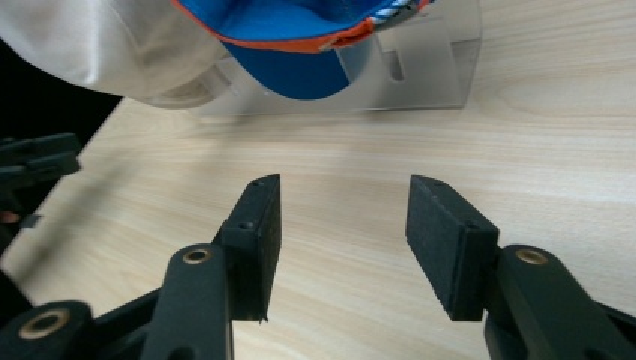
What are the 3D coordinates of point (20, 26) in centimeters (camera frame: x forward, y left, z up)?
(17.2, 15.7, 8.1)

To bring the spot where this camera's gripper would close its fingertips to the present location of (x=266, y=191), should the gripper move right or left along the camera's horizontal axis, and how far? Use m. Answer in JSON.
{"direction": "left", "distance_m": 0.023}

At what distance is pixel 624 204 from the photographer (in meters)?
0.140

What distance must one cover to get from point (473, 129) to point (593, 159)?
6.0cm

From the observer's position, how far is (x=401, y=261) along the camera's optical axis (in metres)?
0.177

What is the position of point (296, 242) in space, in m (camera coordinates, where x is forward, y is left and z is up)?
(0.219, 0.014, -0.042)

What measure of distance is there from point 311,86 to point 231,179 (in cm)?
11.9

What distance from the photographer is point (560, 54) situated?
19.2 centimetres

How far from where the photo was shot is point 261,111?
313 mm

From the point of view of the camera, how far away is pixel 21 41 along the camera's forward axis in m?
0.176

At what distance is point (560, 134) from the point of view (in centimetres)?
16.9

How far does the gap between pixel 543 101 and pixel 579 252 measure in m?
0.088

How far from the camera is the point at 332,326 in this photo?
0.582 feet

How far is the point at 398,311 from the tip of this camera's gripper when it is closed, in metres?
0.086

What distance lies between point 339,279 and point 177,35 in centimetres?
18.7

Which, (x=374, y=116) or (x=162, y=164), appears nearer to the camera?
(x=374, y=116)

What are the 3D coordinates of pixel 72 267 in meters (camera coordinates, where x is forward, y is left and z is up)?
(0.349, 0.264, -0.095)

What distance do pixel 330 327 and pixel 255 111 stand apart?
0.214m

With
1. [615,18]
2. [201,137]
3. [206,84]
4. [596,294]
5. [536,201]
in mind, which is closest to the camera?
[596,294]

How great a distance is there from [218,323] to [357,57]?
18.9cm

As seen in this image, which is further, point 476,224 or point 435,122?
point 435,122

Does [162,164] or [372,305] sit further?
[162,164]

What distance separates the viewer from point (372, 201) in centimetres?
20.5

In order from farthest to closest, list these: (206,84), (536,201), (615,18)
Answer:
(206,84)
(615,18)
(536,201)

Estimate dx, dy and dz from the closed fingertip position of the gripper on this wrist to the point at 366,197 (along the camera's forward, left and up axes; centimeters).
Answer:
(9.7, -2.3, -0.5)

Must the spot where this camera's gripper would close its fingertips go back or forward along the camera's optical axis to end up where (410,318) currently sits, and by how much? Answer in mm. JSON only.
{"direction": "forward", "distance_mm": 48}

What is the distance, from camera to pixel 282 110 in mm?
296
